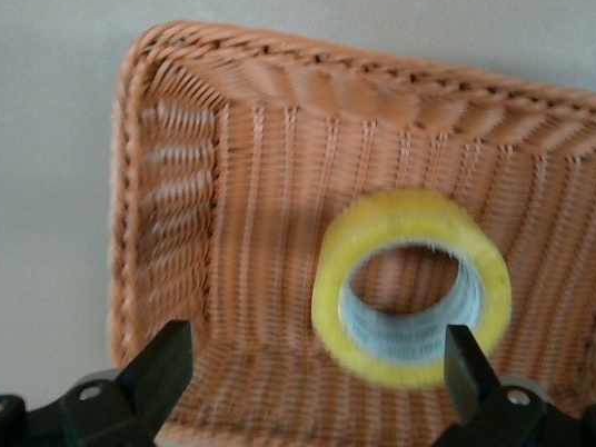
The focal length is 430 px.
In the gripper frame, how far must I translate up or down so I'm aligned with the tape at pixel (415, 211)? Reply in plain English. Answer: Around 4.1 cm up, I think.
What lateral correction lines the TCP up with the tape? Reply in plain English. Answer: Best guess: 4.8 cm to the right.
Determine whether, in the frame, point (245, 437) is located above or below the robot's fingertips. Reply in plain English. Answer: In the frame, point (245, 437) is below the robot's fingertips.
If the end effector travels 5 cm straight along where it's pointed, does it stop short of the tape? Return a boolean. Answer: True
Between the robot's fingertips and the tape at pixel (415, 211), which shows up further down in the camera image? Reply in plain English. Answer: In the camera image, the robot's fingertips appear further down.
